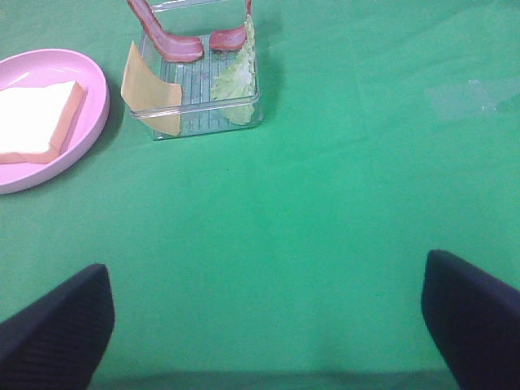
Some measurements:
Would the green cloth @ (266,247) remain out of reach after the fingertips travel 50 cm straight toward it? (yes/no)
no
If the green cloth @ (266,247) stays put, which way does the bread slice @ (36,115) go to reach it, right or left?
right
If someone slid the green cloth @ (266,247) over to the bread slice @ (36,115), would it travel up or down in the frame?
up
